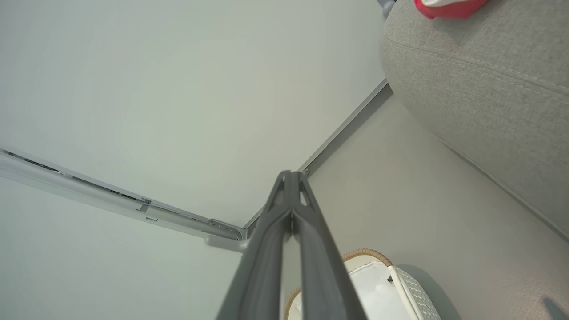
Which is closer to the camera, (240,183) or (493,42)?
(493,42)

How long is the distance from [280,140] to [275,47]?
0.947 ft

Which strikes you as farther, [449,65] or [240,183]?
[240,183]

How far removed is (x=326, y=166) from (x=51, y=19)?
34.31 inches

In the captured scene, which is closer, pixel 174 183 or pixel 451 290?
pixel 451 290

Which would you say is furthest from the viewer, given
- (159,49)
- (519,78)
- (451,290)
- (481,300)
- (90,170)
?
(90,170)

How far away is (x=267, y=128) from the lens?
0.715 metres

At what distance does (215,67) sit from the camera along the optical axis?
0.588 metres

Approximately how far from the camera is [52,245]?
519 mm

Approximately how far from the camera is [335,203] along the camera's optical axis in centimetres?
71.2

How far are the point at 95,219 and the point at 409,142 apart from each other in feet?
3.048

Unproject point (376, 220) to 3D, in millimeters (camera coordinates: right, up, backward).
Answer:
(242, -159, -567)

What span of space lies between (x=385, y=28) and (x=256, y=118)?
43.5 centimetres

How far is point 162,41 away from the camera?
0.536m

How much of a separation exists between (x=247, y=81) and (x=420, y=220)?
1.849 ft

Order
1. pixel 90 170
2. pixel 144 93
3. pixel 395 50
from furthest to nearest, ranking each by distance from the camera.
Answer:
pixel 90 170 → pixel 144 93 → pixel 395 50

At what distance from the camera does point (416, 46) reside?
0.267 metres

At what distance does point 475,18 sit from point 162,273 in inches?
33.46

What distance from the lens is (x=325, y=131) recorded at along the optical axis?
0.751 meters

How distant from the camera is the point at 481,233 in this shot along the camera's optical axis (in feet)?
1.260

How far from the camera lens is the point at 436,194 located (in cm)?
47.8

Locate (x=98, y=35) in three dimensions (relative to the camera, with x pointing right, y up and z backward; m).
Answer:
(-0.451, 0.301, -0.505)

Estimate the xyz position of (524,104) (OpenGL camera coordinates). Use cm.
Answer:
(19.0, 4.4, -16.2)
